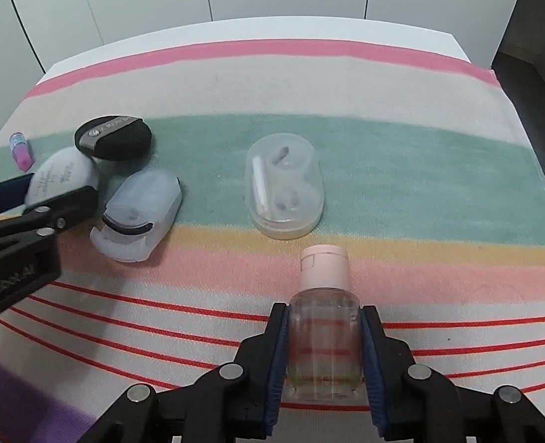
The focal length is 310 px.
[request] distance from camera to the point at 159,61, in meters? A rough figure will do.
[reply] 0.27
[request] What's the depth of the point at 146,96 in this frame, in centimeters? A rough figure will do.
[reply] 24
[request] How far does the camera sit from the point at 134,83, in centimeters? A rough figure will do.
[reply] 26
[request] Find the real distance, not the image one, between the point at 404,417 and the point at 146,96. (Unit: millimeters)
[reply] 280
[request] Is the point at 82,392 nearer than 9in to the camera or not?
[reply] Yep
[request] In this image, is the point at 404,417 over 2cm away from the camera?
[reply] Yep
